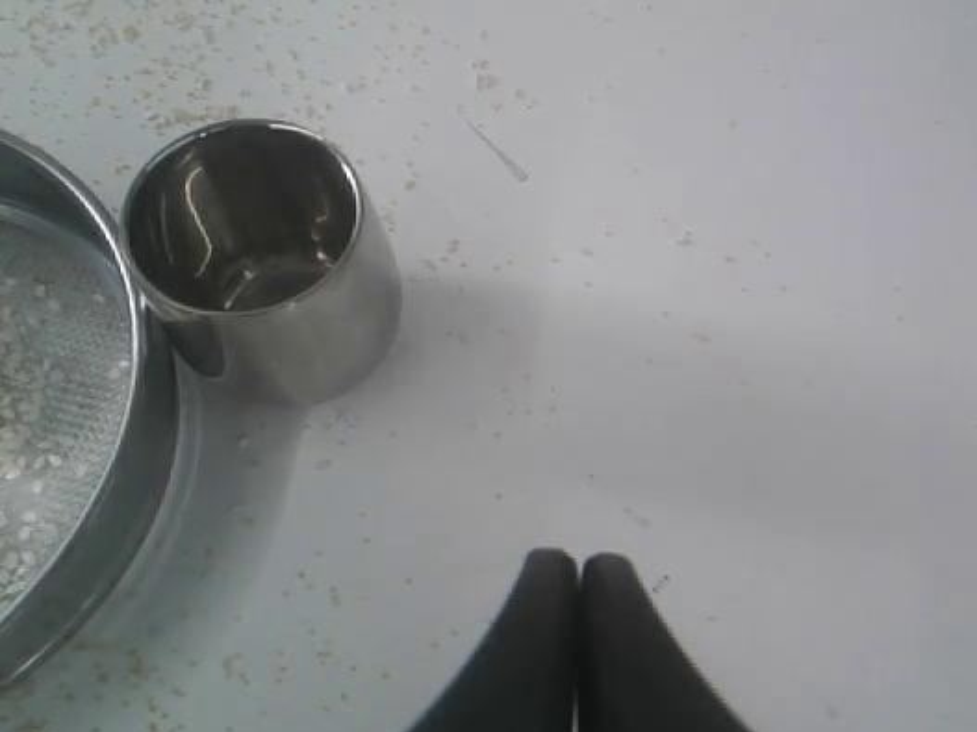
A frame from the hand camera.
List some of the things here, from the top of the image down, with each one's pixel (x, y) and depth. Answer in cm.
1. stainless steel cup: [266, 260]; 33.4 cm
2. metal mesh sieve: [67, 341]; 34.0 cm

